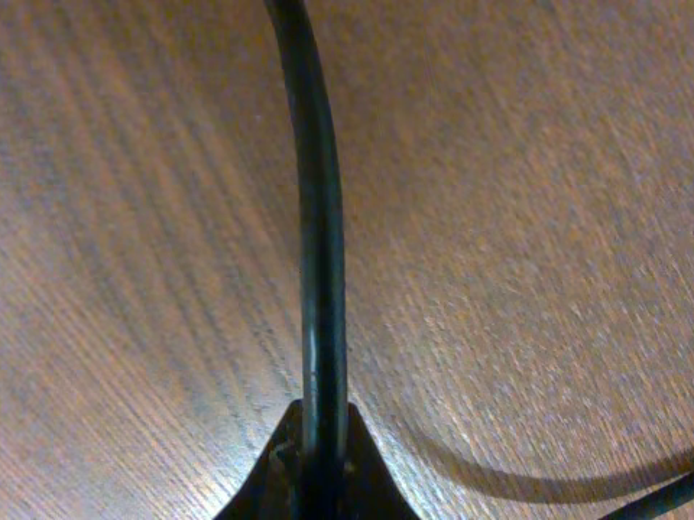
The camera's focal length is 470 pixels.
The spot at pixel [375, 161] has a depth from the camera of 11.4 cm.
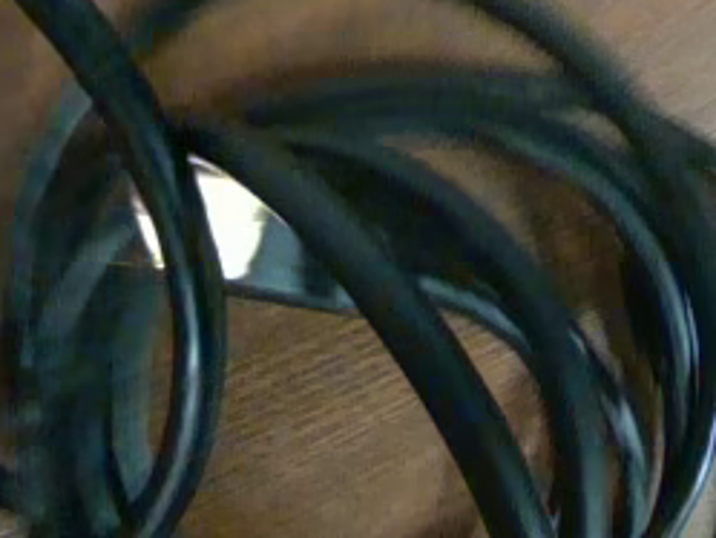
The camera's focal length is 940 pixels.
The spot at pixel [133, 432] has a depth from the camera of 17.8 cm.
